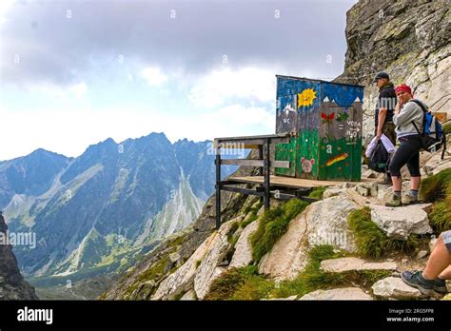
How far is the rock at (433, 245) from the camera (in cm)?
653.5
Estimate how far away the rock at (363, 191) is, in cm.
930.9
